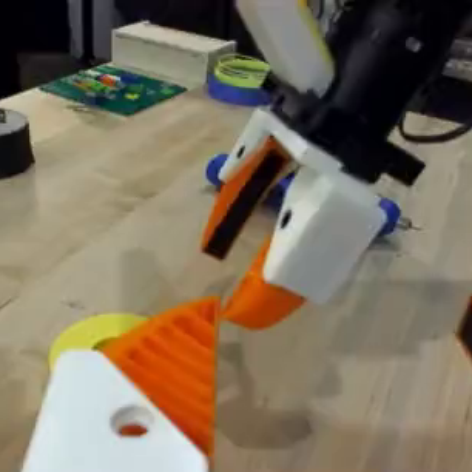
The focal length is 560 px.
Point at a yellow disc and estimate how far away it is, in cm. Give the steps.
Pixel: (101, 329)
Opposite edges: (49, 351), (132, 314)
Apparent size = √((132 - 49)² + (351 - 314)²) = 91 px
Real size ≈ 6.5 cm
Depth = focal length · real size / apparent size = 560 · 6.5 / 91 = 40.0 cm
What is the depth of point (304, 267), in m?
0.28
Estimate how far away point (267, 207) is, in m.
0.59
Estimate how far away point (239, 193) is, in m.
0.36
